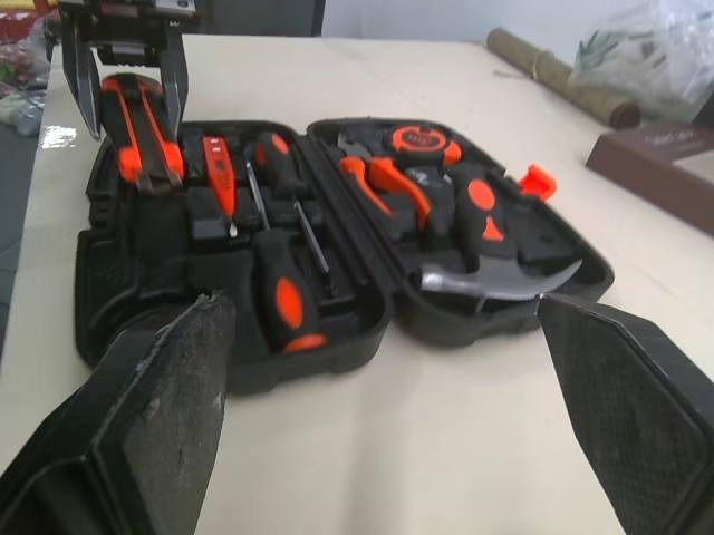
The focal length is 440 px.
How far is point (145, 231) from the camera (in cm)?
25.2
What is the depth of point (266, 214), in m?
0.276
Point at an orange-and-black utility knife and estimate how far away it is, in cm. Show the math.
Location: (135, 122)
Endpoints: (112, 142), (168, 125)
Size in pixels = √((168 − 112)² + (142 − 125)²) = 59 px
Physical size ≈ 3.3 cm
Depth = focal length × physical size / size in pixels = 440 × 3.3 / 59 = 24.6 cm
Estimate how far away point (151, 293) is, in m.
0.217
